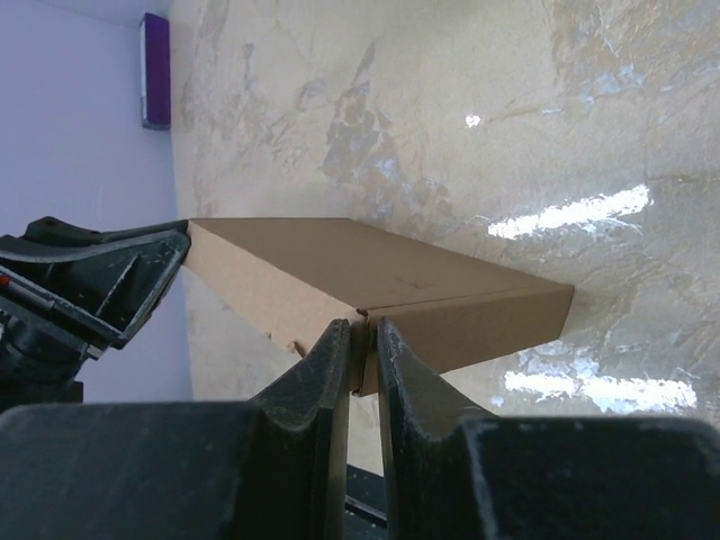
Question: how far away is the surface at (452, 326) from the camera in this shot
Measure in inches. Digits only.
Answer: 6.9

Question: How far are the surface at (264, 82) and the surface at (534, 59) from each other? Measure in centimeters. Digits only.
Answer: 34.0

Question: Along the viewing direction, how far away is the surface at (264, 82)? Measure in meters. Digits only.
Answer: 0.487

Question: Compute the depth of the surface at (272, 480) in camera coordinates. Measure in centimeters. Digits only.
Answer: 4.7

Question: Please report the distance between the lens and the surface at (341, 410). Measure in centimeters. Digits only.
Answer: 10.0

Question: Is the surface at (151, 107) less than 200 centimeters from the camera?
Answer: Yes

